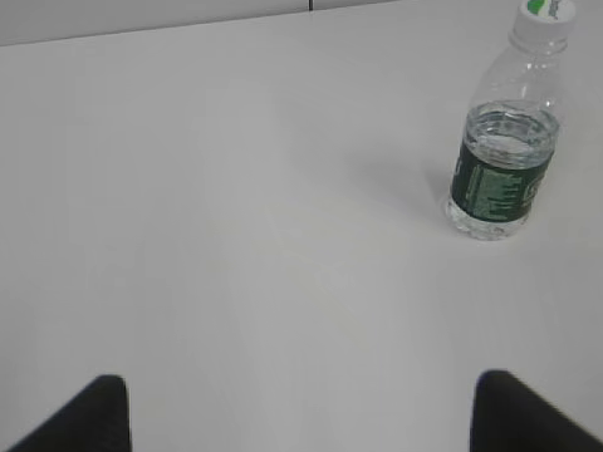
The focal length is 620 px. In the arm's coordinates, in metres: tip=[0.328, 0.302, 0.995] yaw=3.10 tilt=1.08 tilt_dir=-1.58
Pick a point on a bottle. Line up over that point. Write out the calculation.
Bottle: at (503, 158)
Spot straight below the gripper: below the image
Error right in the image ≈ 0.124 m
Error up in the image ≈ 0.249 m
Image right, in the arm's axes = (cos(yaw), sin(yaw)) = (cos(3.10), sin(3.10)) = (-0.999, 0.042)
Image up, in the arm's axes = (-sin(yaw), cos(yaw)) = (-0.042, -0.999)
Move = error right × image right + error up × image up = 0.124 × (-0.999, 0.042) + 0.249 × (-0.042, -0.999) = (-0.134, -0.244) m
Goal = tip + move = (0.328, 0.302) + (-0.134, -0.244) = (0.194, 0.058) m
Distance to move = √((-0.134)² + (-0.244)²) = 0.278 m
Already lined up (within 0.02 m)? 0.278 ≥ 0.02, so no
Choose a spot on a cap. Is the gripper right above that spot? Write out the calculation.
Cap: at (547, 13)
Spot straight below the gripper: below the image
Error right in the image ≈ 0.138 m
Error up in the image ≈ 0.281 m
Image right, in the arm's axes = (cos(yaw), sin(yaw)) = (cos(3.10), sin(3.10)) = (-0.999, 0.042)
Image up, in the arm's axes = (-sin(yaw), cos(yaw)) = (-0.042, -0.999)
Move = error right × image right + error up × image up = 0.138 × (-0.999, 0.042) + 0.281 × (-0.042, -0.999) = (-0.150, -0.275) m
Goal = tip + move = (0.328, 0.302) + (-0.150, -0.275) = (0.178, 0.027) m
Distance to move = √((-0.150)² + (-0.275)²) = 0.313 m
Lined up (within 0.02 m)? 0.313 ≥ 0.02, so no
